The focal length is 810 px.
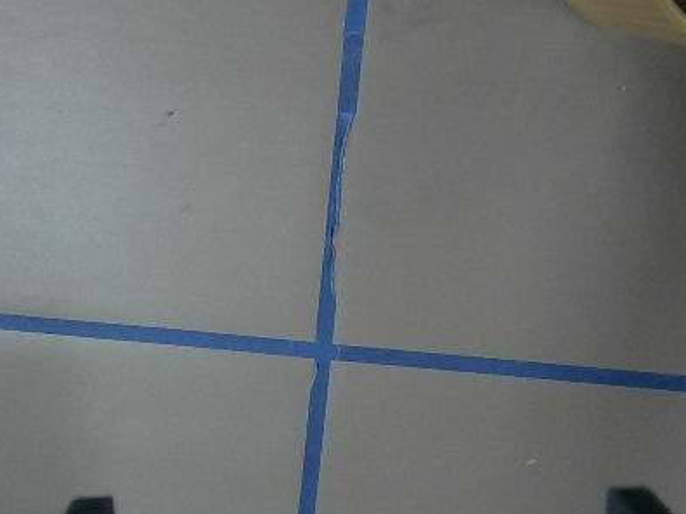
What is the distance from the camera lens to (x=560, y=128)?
42.2 cm

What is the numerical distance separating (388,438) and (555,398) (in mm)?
98

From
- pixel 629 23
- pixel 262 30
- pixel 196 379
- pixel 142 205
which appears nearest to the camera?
pixel 629 23

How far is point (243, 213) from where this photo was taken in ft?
1.436

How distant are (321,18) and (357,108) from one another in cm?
5.0

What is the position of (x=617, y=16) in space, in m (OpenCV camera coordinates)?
(0.114, -0.101, 0.339)

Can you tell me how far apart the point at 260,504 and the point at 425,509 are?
0.328ft

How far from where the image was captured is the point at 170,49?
16.09 inches

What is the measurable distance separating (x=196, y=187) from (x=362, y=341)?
0.421 ft

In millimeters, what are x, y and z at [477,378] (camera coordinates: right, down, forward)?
(76, 69, 470)

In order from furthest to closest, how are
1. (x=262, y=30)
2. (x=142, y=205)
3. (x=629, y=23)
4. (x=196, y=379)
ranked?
1. (x=196, y=379)
2. (x=142, y=205)
3. (x=262, y=30)
4. (x=629, y=23)

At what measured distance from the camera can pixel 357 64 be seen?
411mm

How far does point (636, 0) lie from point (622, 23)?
0.042 meters

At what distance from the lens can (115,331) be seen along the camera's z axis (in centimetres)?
46.2

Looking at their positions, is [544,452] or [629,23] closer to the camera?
[629,23]

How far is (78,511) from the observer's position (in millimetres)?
138

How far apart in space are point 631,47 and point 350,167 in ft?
0.501

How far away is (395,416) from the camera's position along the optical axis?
1.568 ft

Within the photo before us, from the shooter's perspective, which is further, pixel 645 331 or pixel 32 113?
pixel 645 331

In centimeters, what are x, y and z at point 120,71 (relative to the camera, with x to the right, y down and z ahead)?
(-11.7, -9.7, 41.3)

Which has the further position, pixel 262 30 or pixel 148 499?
pixel 148 499

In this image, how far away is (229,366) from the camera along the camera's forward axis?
1.537ft

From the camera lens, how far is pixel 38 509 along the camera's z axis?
50.2 centimetres
